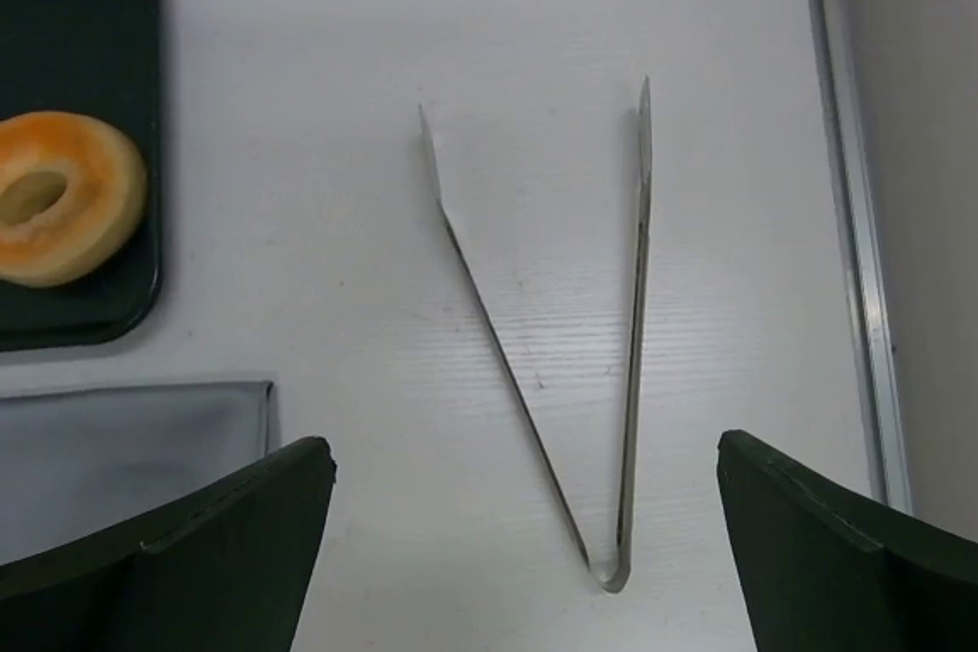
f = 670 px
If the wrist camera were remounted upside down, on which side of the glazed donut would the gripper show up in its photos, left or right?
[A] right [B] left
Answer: [B] left
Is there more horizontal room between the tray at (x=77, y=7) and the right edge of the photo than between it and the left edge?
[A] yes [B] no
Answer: [A] yes
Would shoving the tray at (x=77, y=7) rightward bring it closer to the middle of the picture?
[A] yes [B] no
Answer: [A] yes
